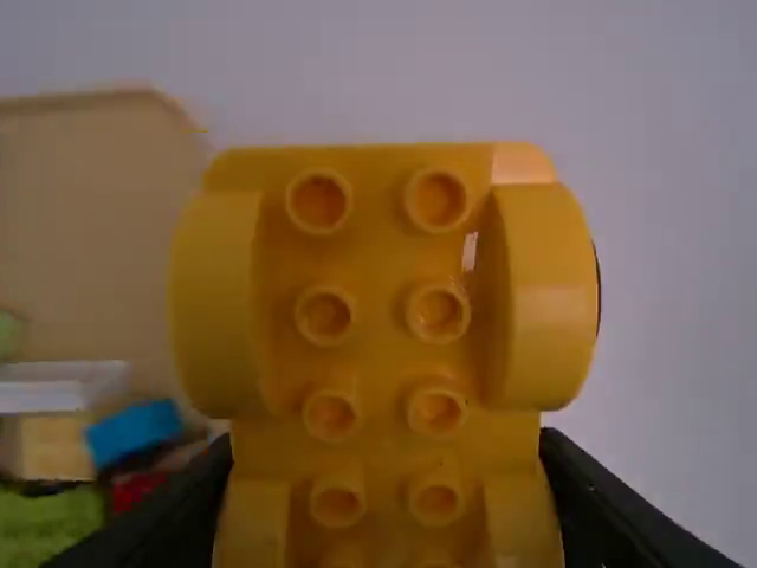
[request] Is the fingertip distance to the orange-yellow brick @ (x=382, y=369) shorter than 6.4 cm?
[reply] yes
